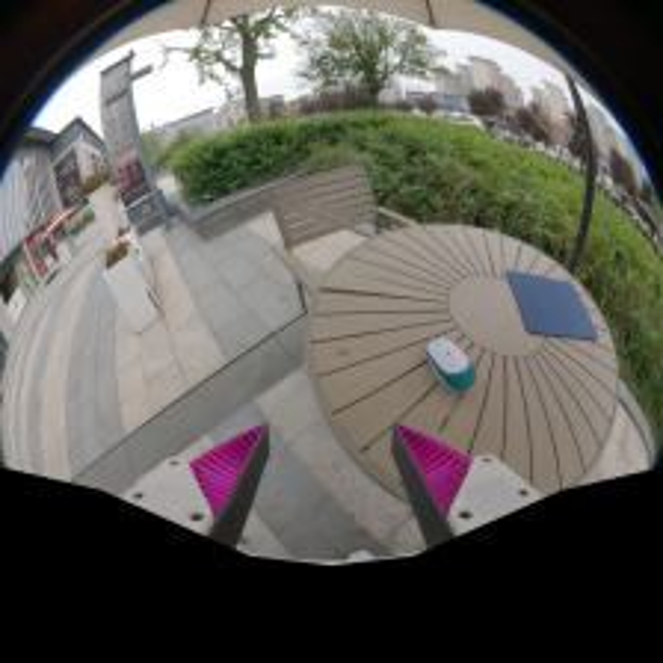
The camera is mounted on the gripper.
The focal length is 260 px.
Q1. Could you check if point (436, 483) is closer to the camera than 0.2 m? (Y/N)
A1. Y.

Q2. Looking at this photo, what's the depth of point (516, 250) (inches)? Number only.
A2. 23.8

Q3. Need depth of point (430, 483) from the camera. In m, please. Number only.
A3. 0.085

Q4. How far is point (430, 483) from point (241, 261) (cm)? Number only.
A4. 234.5

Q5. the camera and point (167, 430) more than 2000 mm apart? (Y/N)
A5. N.

